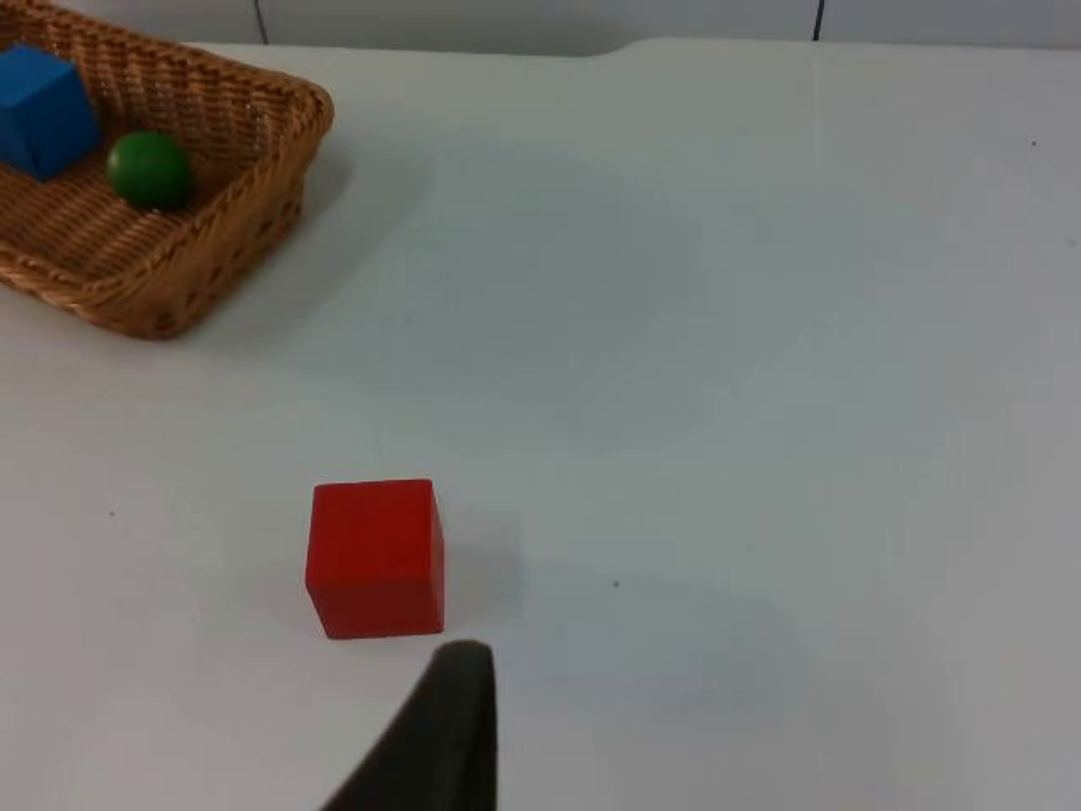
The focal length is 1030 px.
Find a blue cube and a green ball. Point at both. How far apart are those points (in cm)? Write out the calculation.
Blue cube: pixel (46, 114), depth ≈ 60.0 cm
Green ball: pixel (147, 169), depth ≈ 57.5 cm
Gap in the image plane ≈ 7.8 cm
Depth gap = 60.0 − 57.5 = 2.5 cm
Distance = √(gap in the image plane² + depth gap²) = √(7.8² + 2.5²) = 8.2 cm
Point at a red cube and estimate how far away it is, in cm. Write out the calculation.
Position in the image: (374, 578)
Opposite edges: (370, 483), (378, 635)
Span in the image = √((378 − 370)² + (635 − 483)²) = 152 px
Actual span ≈ 6.4 cm
Depth = focal length × actual span / span in the image = 1030 × 6.4 / 152 = 43.4 cm
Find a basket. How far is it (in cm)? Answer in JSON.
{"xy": [141, 274], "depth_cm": 49.4}
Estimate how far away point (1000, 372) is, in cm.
52.6
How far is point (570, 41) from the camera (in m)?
0.763
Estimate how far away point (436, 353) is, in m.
0.545
